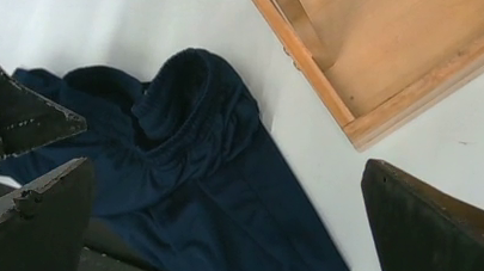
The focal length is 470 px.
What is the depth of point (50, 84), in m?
0.621
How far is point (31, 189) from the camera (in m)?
0.112
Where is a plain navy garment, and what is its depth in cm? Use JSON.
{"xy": [197, 190], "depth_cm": 51.4}
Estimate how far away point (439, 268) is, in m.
0.095
